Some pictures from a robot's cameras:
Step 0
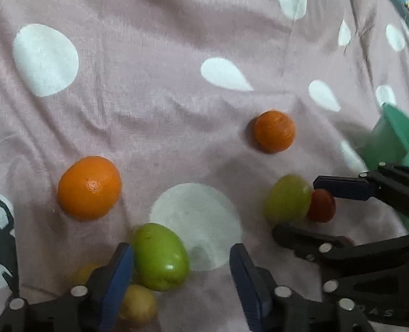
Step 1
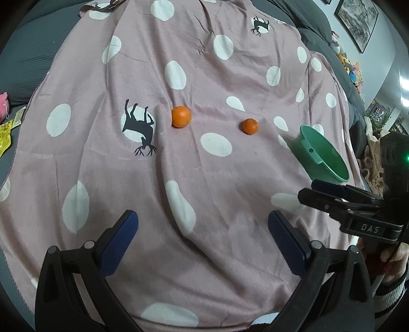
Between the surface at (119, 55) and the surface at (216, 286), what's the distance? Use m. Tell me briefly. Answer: Straight line: 0.40 metres.
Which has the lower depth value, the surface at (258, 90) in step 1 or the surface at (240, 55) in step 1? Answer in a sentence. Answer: The surface at (240, 55) in step 1 sits closer.
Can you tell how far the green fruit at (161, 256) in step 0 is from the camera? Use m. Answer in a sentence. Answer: It's about 0.11 metres away.
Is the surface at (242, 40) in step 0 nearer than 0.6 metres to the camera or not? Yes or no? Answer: Yes.
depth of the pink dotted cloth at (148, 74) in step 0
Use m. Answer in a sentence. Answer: It's about 0.19 metres away.
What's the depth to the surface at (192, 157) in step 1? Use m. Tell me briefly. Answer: Close to 0.27 metres.
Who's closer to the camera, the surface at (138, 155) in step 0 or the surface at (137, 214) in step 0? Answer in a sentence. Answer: The surface at (137, 214) in step 0 is the nearer one.
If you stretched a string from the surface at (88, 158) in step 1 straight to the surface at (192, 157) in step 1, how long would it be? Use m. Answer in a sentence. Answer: They're about 0.17 metres apart.
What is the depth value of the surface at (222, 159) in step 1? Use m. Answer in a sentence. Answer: It's roughly 0.29 metres from the lens.
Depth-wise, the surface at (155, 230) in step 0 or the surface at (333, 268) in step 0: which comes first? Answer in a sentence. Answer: That's the surface at (333, 268) in step 0.
